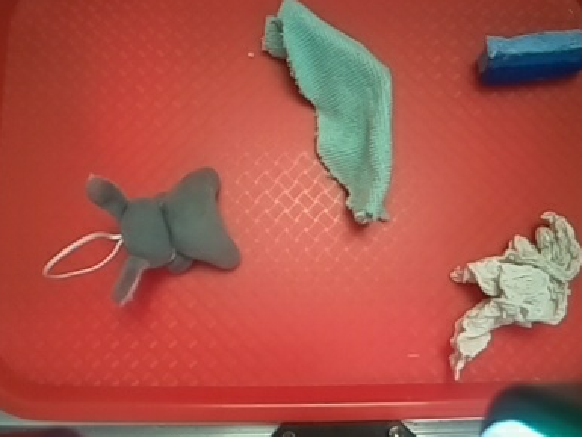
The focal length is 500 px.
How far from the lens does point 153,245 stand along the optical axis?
0.268 m

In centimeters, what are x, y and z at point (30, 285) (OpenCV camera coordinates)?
(-15.7, 3.9, 29.7)

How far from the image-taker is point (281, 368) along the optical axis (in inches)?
11.21

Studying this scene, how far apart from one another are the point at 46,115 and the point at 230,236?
0.141m

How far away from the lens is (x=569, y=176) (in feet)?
1.007

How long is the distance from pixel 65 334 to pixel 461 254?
24.2 centimetres

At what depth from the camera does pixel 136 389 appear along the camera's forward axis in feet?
0.928

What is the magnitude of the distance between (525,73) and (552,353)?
0.170m

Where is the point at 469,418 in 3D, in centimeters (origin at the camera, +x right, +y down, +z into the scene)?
(10.2, 11.3, 26.9)

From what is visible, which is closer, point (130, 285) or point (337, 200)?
point (130, 285)

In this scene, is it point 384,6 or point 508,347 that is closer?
point 508,347

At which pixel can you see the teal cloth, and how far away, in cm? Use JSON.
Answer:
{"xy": [348, 100], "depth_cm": 29.4}

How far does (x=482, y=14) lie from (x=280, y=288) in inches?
8.64

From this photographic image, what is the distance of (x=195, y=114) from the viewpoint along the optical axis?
31.6 centimetres

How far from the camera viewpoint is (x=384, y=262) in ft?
0.972

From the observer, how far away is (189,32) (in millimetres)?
327

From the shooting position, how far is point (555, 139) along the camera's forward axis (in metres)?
0.312

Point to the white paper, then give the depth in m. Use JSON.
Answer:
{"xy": [523, 283], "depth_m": 0.262}

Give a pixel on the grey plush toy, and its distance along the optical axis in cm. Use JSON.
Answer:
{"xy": [168, 232], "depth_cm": 27.6}
